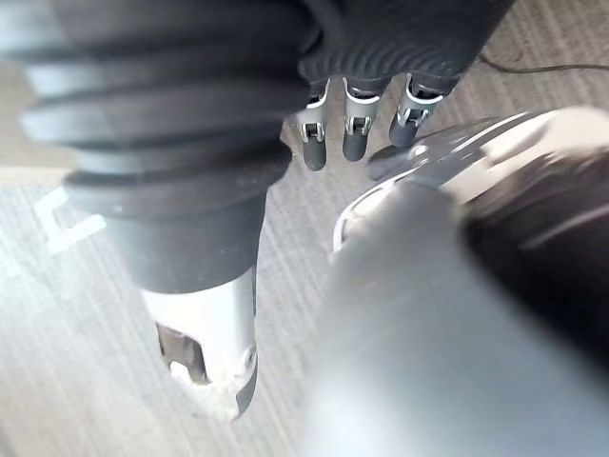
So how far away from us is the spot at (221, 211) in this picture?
~72 mm.
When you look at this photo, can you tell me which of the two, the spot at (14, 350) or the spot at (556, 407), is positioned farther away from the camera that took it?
The spot at (14, 350).
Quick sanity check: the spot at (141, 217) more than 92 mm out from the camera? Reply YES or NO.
NO.
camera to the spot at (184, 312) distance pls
~101 mm.
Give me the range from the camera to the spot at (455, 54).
~80 mm.
